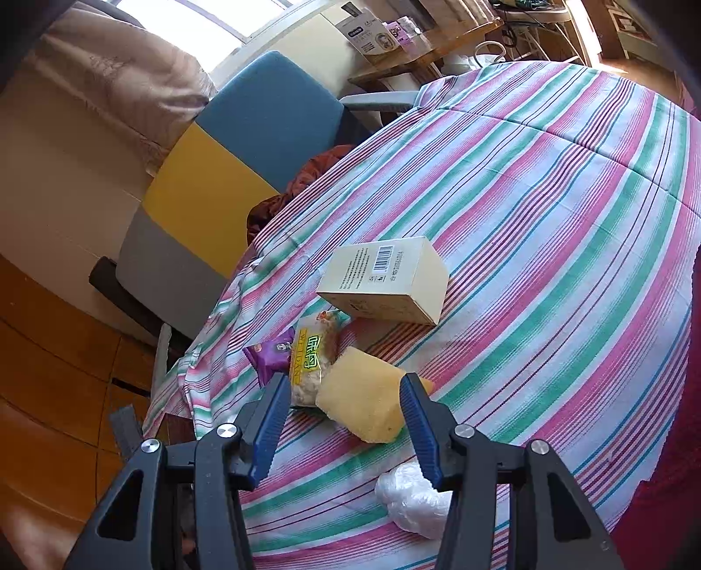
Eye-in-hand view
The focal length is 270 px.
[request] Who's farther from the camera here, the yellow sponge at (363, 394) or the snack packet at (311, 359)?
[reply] The snack packet.
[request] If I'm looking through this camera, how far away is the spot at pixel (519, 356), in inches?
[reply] Around 5.9 inches.
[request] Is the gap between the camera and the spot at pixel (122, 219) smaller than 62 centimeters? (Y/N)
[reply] N.
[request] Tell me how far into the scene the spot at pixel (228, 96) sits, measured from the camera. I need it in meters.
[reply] Around 0.638 meters.
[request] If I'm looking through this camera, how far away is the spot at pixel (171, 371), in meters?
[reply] Around 0.552 meters.
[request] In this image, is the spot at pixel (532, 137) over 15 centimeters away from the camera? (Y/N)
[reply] Y.
